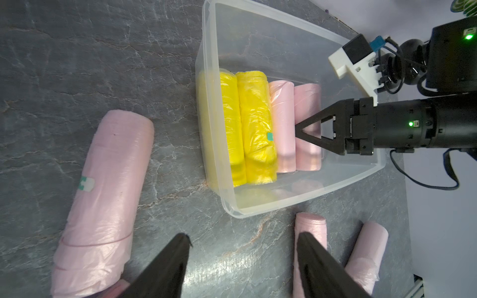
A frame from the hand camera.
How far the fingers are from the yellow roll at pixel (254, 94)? about 6.7 inches
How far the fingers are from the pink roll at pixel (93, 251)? about 4.8 inches
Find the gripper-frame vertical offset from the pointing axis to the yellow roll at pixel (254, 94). up 1.8 inches
